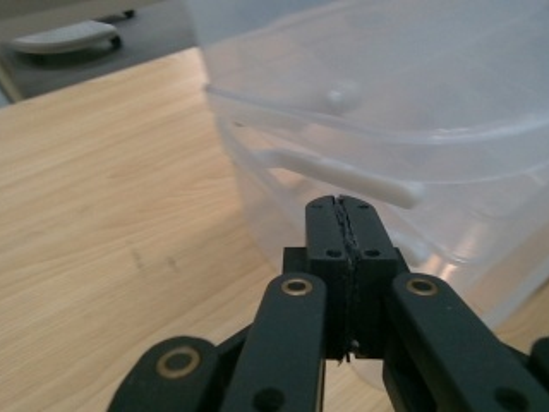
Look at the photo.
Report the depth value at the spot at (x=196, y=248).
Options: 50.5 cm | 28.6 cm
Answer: 28.6 cm
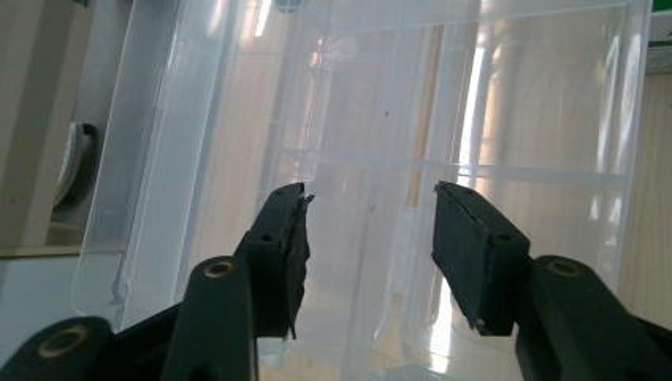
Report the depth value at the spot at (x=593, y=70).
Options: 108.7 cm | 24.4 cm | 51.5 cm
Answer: 24.4 cm
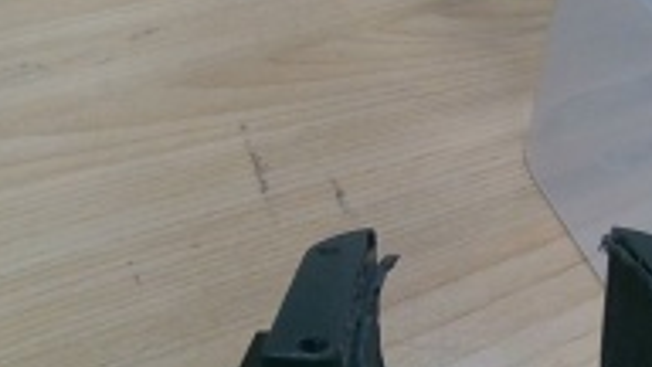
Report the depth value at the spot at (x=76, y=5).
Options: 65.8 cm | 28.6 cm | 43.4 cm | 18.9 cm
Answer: 28.6 cm
